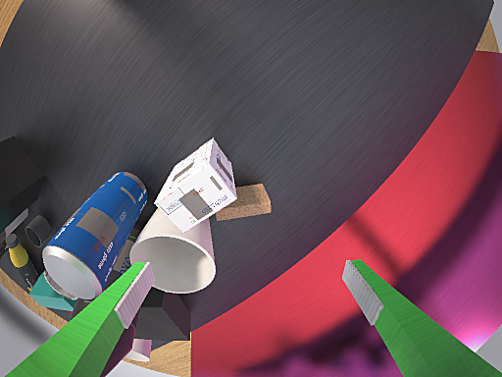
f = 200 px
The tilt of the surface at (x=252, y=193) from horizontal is 90 degrees.
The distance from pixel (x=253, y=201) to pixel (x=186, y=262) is 4 in.
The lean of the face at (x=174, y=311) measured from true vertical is 0 degrees.
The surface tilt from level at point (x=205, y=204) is 0 degrees.
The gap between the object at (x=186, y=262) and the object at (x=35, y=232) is 8 in.
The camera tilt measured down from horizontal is 63 degrees.
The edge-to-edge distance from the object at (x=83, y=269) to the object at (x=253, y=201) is 3 in.
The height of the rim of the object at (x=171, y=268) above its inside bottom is 3 in.
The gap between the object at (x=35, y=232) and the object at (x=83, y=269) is 6 in.
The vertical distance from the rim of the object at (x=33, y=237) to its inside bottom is 1 in.
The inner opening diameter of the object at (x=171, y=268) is 3 in.
